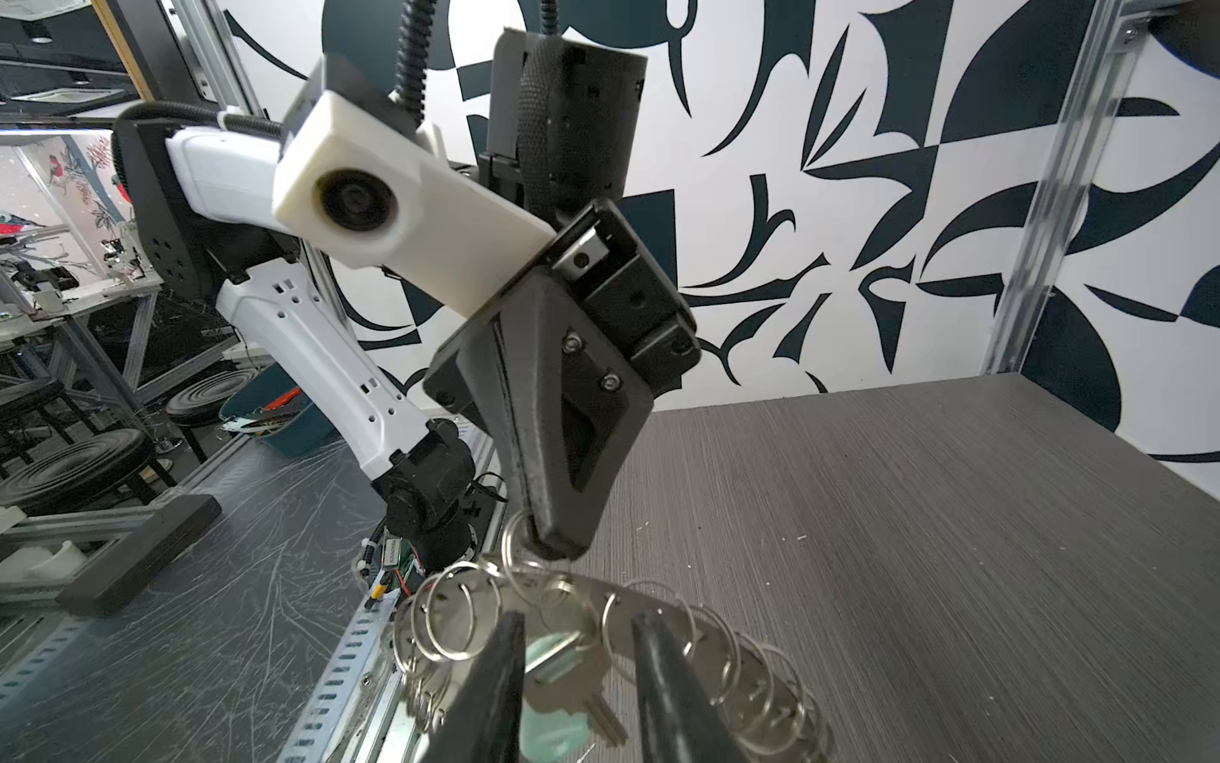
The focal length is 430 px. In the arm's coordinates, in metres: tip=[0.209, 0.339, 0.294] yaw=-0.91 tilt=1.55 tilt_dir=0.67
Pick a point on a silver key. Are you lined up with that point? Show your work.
Silver key: at (565, 676)
Where the gripper would land if lowered vertically: (596, 718)
Offset right in the picture ≈ -0.006 m
Offset up in the picture ≈ 0.005 m
Picture right, in the arm's axes = (cos(yaw), sin(yaw)) = (cos(-0.91), sin(-0.91)) = (0.614, -0.790)
Picture up, in the arm's axes = (-sin(yaw), cos(yaw)) = (0.790, 0.614)
Move = offset right · picture right + offset up · picture up = -0.006 · (0.614, -0.790) + 0.005 · (0.790, 0.614) = (0.000, 0.008) m
Goal = tip + move = (0.209, 0.339) + (0.000, 0.008) = (0.209, 0.347) m
Distance to move = √(0.000² + 0.008²) = 0.008 m
Lined up (within 0.02 m)? 0.008 < 0.02, so yes
